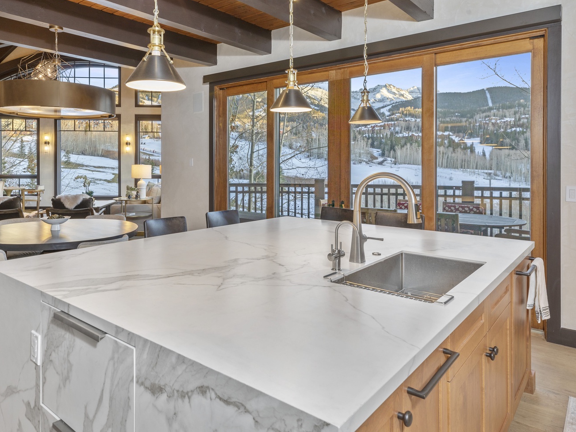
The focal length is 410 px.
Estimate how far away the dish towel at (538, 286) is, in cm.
207.6
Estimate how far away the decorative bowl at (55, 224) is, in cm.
358.6
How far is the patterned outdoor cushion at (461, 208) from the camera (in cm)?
348.4
